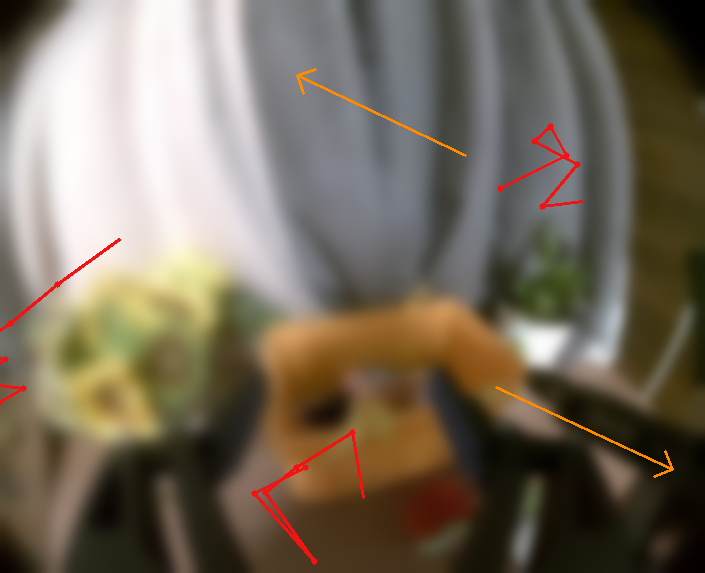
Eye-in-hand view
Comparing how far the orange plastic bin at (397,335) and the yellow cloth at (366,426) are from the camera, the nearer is the yellow cloth.
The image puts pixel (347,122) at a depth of eleven inches.
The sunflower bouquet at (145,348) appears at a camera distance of seven inches.
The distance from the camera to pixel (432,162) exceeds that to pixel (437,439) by four inches.
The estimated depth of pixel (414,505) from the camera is nine inches.
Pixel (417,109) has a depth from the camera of twelve inches.
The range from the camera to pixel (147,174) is ten inches.
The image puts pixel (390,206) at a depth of fourteen inches.
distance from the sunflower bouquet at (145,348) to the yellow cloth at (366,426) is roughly eight inches
